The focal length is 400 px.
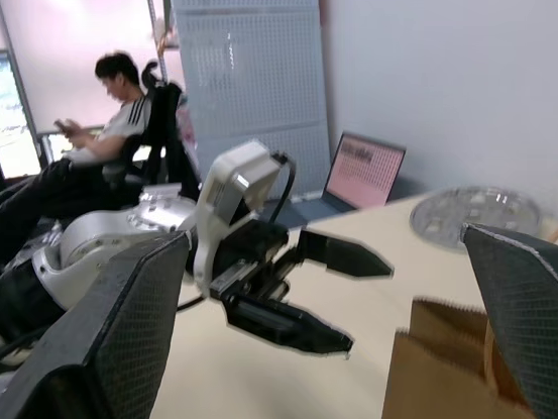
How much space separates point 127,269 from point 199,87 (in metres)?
1.102

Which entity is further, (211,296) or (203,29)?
(203,29)

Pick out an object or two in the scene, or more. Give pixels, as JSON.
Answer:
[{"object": "seated person", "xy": [102, 144]}]

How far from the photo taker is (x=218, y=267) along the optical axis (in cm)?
26.7

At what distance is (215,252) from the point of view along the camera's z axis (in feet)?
0.879

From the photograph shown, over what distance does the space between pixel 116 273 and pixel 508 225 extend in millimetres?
679

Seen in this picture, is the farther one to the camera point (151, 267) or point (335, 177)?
point (335, 177)

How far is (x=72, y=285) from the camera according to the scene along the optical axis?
0.931ft

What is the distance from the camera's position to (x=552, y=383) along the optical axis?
0.228ft

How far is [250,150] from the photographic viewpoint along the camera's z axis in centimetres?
24.7

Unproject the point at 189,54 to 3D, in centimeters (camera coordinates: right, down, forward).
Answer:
(-24.2, -42.0, 106.7)

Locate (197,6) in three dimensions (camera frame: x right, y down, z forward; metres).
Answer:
(-0.215, -0.534, 1.033)

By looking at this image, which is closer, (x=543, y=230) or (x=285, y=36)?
(x=543, y=230)

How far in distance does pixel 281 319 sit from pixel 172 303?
0.455 ft

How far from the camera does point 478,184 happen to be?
0.797 m

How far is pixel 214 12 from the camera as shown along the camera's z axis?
1049 mm

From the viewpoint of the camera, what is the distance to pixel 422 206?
0.725 metres

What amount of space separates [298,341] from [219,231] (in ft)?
0.286
